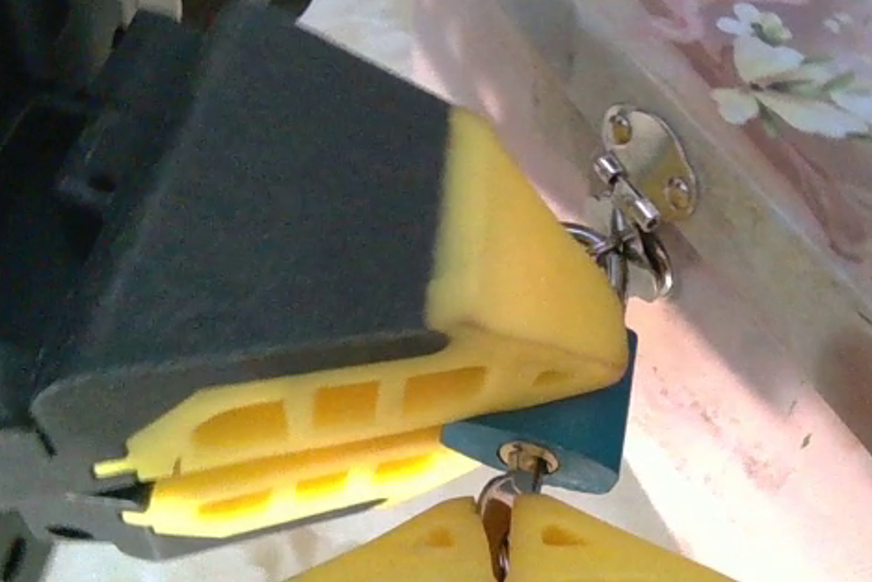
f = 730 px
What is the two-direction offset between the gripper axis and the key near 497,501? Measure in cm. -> right 0.0 cm / up 0.8 cm
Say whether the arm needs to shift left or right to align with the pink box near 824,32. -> right
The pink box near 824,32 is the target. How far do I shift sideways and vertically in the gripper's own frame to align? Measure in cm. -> right 5.7 cm / up 5.4 cm
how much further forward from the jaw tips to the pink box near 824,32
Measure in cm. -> roughly 6.1 cm
